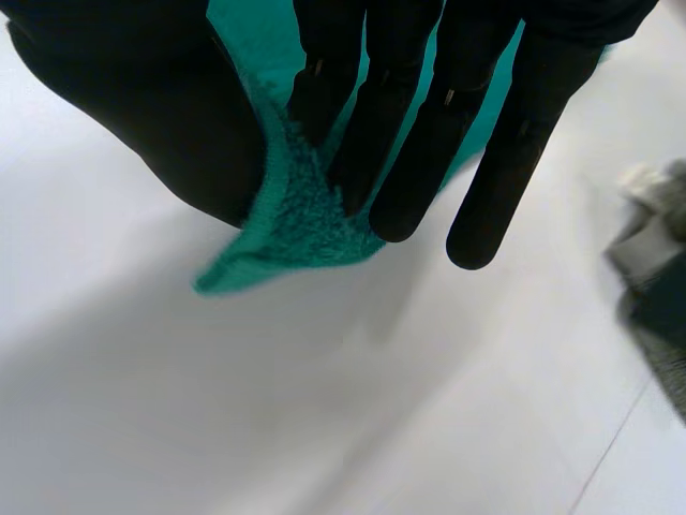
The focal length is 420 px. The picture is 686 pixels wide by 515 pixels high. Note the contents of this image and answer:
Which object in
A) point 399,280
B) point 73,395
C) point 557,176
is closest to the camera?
point 73,395

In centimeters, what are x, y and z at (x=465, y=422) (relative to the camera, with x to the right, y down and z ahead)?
(6.1, 8.1, 20.1)

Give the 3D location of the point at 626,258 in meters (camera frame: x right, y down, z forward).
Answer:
(0.176, 0.002, 0.256)

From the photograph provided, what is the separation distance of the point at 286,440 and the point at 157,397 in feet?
0.18

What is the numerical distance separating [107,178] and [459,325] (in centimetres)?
17.6

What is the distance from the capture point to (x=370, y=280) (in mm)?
199

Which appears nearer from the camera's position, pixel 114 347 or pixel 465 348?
pixel 114 347

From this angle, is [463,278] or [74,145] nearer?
[74,145]

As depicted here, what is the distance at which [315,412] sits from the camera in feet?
0.59

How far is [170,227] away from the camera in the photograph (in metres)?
0.18

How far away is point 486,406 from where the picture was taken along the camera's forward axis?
0.21 m

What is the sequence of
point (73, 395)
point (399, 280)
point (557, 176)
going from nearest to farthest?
point (73, 395), point (399, 280), point (557, 176)

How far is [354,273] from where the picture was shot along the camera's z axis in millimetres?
198

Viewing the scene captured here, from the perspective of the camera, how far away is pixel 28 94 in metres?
0.18

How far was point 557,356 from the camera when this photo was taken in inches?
8.98

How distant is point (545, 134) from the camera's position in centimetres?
11.8

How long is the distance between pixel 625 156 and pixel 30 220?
37.6 centimetres

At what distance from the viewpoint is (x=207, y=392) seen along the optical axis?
17.1 centimetres

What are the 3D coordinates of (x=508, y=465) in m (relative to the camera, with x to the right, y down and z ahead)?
(0.082, 0.103, 0.204)

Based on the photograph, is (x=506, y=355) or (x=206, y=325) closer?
(x=206, y=325)

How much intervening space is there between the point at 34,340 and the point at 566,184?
11.83 inches

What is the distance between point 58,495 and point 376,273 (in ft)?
0.49

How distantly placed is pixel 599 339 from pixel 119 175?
0.872ft
